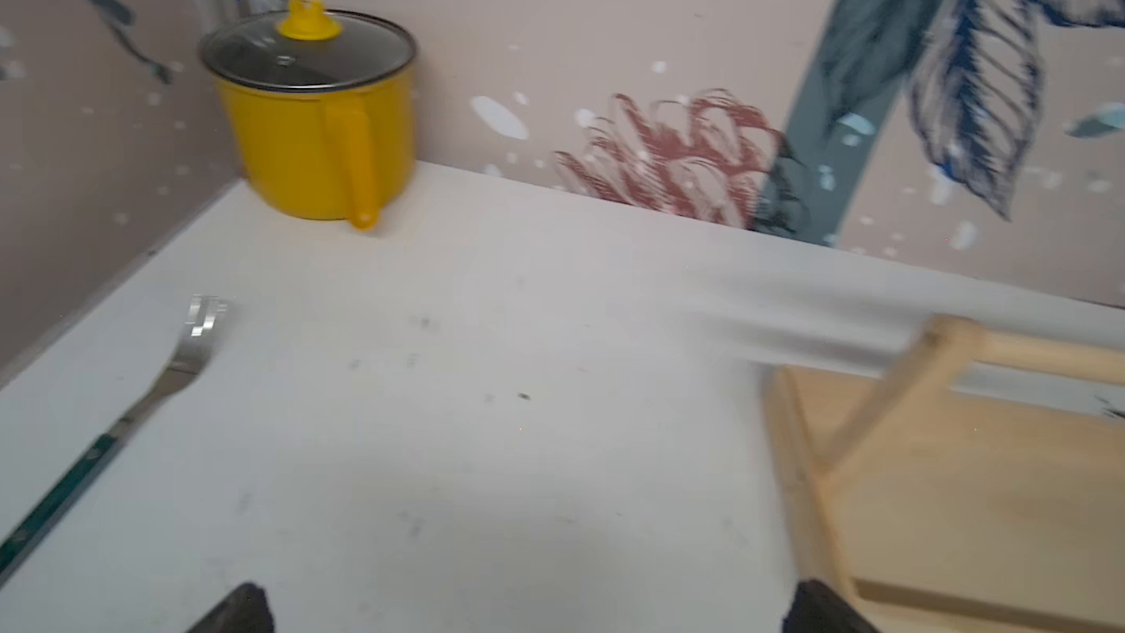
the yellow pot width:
15 cm
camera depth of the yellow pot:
41 cm
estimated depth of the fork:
37 cm
